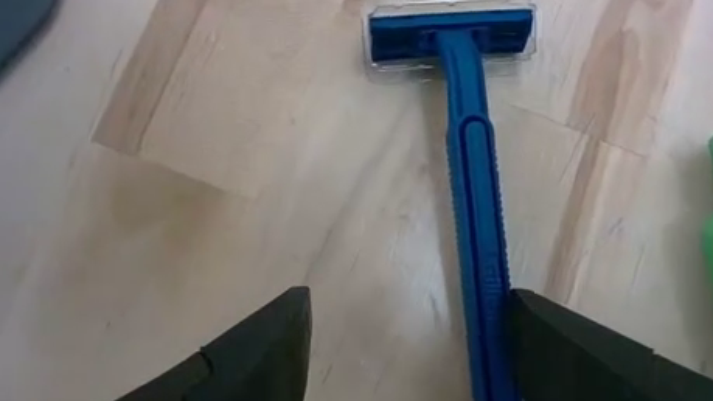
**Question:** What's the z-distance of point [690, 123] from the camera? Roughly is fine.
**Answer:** roughly 0.13 m

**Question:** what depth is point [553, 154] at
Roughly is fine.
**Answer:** roughly 0.12 m

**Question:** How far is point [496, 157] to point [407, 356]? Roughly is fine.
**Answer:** roughly 0.05 m

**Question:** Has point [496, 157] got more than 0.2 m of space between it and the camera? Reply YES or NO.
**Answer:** NO

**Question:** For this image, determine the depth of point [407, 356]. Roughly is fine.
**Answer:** roughly 0.11 m

